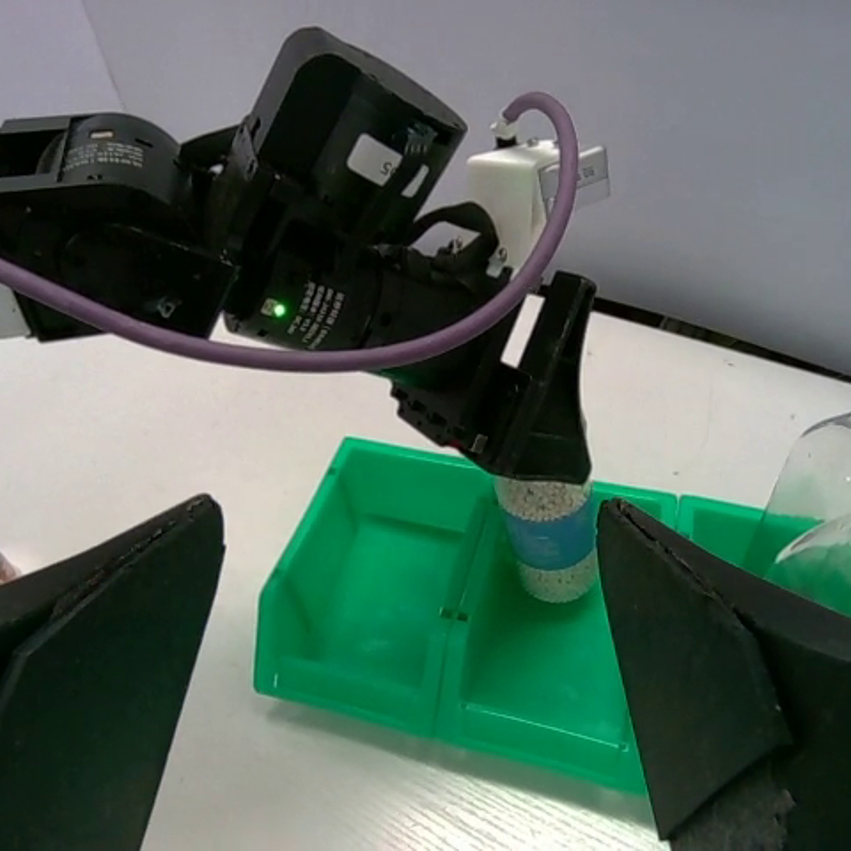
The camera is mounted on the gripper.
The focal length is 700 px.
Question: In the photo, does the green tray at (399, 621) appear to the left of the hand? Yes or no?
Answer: Yes.

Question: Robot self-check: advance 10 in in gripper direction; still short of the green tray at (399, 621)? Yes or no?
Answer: No.

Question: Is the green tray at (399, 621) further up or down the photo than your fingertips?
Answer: Down.

